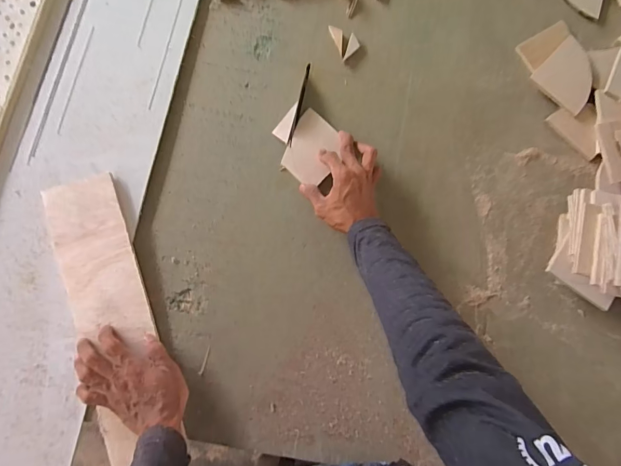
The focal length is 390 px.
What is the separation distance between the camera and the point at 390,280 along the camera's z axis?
1.514ft

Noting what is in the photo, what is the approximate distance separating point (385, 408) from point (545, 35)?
669mm

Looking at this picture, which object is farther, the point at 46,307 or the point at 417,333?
the point at 46,307

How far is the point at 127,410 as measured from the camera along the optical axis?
53.1 cm

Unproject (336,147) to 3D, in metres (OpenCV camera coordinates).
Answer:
(0.042, -0.137, 0.616)

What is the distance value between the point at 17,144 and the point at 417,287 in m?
0.614

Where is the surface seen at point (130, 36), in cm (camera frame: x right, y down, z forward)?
(-28.7, -31.7, 63.0)

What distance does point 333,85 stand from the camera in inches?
25.26

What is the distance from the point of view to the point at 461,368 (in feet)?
1.186

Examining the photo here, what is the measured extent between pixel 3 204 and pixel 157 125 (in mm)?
245

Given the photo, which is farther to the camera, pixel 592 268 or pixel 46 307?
pixel 46 307

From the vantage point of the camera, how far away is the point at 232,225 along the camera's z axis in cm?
61.4

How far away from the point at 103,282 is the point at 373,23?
0.594 meters

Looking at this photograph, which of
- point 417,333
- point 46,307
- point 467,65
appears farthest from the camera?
point 467,65

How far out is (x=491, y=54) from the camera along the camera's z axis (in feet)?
2.137

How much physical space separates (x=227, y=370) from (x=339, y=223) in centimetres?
27.0

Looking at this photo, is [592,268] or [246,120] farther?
[246,120]

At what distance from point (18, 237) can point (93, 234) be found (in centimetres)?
10.5

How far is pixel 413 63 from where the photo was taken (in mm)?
650

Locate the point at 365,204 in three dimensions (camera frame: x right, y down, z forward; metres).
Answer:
(0.081, -0.041, 0.555)

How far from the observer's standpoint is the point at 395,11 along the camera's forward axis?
0.656 meters

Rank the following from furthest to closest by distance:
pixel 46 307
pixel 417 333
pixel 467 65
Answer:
pixel 467 65 → pixel 46 307 → pixel 417 333

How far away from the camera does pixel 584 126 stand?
617 mm
